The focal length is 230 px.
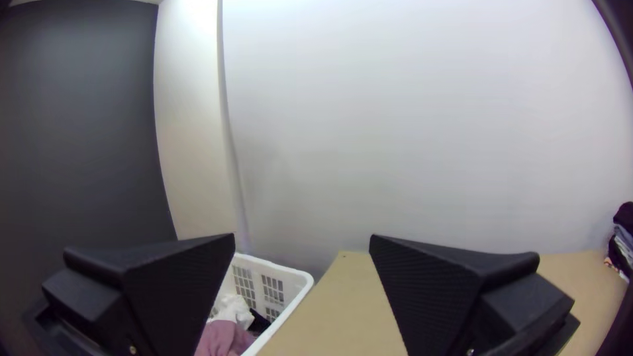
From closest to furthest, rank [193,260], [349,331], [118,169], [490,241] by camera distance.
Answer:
1. [193,260]
2. [349,331]
3. [490,241]
4. [118,169]

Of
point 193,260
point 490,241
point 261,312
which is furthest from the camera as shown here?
point 261,312

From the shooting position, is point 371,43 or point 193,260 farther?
point 371,43

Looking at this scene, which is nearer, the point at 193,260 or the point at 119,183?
the point at 193,260

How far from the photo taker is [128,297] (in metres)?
0.035

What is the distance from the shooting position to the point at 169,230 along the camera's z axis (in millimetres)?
1063

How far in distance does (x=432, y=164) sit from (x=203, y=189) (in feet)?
2.881

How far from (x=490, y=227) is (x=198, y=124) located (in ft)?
3.657

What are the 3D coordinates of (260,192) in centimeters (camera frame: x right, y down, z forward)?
(-19.9, 5.1, 79.7)

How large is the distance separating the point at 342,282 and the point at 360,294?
62 mm

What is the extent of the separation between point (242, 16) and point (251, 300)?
3.318 ft

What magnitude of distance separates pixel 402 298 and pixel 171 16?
1.377 metres

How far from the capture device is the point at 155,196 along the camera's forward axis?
98.1 cm

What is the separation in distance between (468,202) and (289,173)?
1.830 ft

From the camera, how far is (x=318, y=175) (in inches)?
27.35

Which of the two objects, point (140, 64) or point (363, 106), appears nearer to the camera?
point (363, 106)

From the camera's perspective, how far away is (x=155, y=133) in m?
0.961

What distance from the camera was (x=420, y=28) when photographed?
0.473m

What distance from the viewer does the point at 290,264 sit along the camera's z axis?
32.25 inches

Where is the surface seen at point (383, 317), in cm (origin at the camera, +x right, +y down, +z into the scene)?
(13.3, 26.4, 36.5)

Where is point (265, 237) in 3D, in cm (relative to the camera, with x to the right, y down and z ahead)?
(-19.2, 22.9, 83.7)

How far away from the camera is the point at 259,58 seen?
2.235ft

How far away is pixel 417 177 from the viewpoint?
22.96 inches
